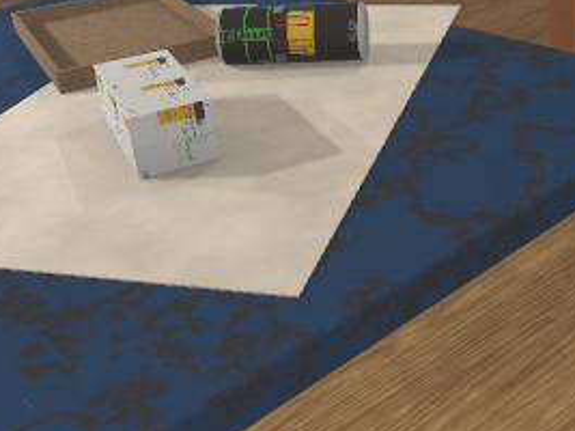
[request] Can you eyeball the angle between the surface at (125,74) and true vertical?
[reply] Approx. 90°.
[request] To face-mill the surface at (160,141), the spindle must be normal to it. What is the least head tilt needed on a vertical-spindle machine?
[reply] Approx. 90°.
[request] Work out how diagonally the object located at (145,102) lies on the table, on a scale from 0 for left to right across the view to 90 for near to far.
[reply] Approx. 69°.
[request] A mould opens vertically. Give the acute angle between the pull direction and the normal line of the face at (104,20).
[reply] Approx. 1°.
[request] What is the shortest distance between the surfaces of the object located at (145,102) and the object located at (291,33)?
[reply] Approx. 66 mm.
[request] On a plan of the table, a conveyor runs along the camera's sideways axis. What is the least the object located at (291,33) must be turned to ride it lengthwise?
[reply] Approx. 10°.
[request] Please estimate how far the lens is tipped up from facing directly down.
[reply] Approx. 61°.
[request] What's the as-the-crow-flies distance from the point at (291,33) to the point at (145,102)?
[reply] Approx. 191 mm.
